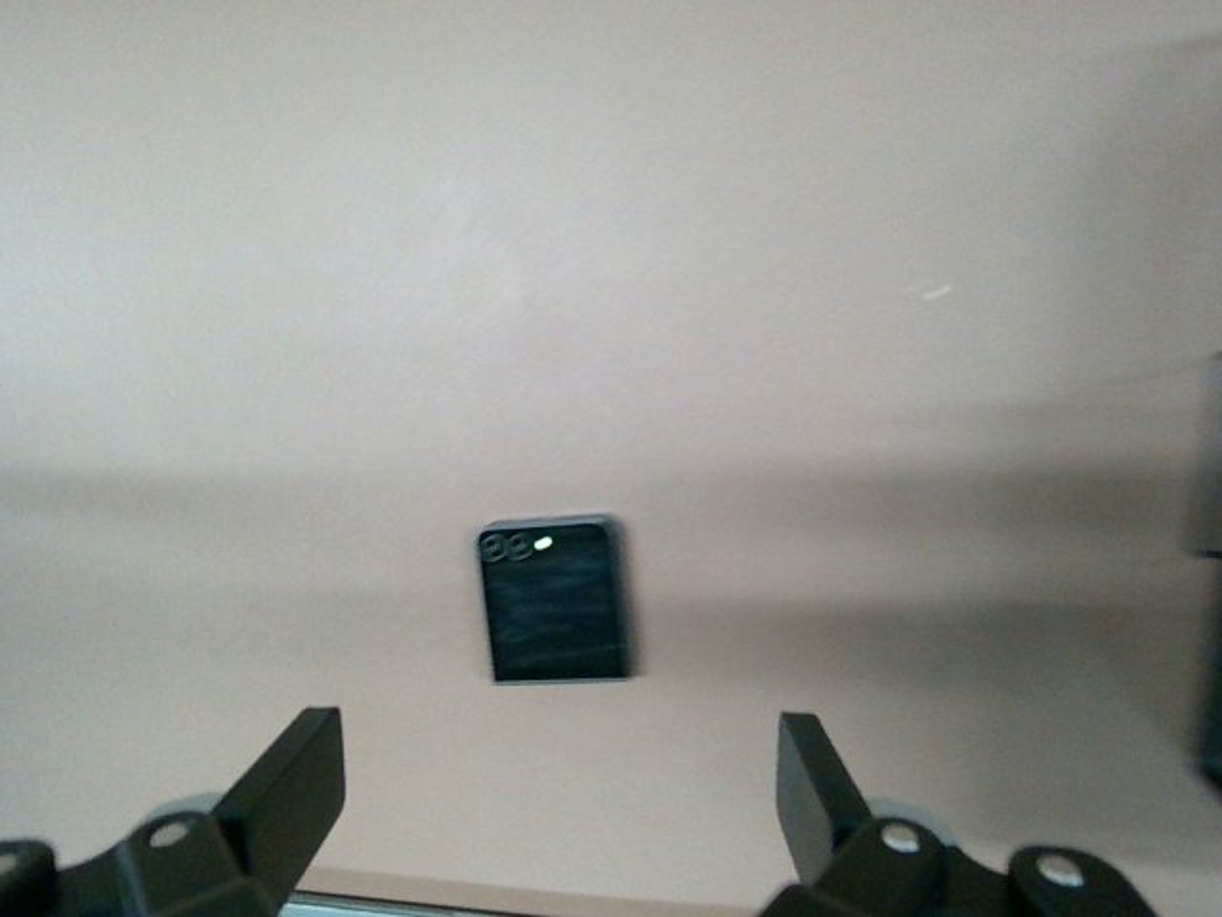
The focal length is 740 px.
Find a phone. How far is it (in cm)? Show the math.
Pixel: (554, 583)
Opposite edges: (546, 519), (562, 681)
Span in the image = √((562 - 546)² + (681 - 519)²) = 163 px
Real span ≈ 8.6 cm
Depth = focal length × real span / span in the image = 740 × 8.6 / 163 = 39.0 cm
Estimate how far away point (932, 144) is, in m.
0.322
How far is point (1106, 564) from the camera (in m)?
0.333
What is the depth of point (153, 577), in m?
0.423
